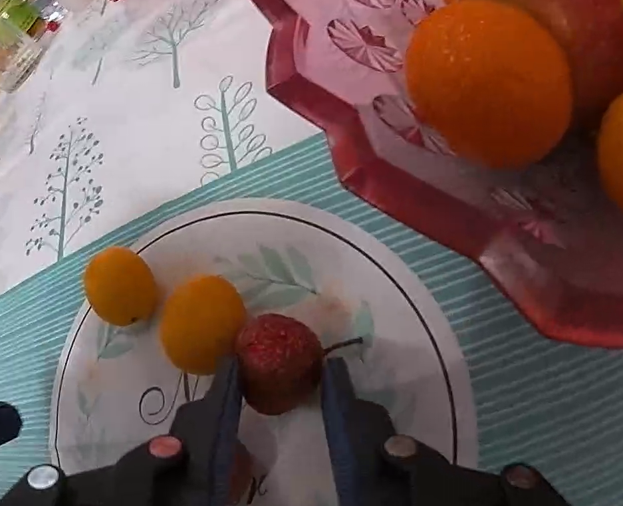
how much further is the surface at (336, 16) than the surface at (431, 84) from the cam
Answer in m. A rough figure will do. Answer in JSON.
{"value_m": 0.04}
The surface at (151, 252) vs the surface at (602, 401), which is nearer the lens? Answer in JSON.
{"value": "surface at (602, 401)"}
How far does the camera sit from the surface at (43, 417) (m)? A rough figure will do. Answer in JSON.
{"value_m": 0.18}
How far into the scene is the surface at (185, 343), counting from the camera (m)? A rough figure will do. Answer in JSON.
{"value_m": 0.13}
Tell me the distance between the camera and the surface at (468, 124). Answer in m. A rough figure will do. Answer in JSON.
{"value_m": 0.08}
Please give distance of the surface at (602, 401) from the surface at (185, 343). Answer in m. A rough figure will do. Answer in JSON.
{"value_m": 0.14}
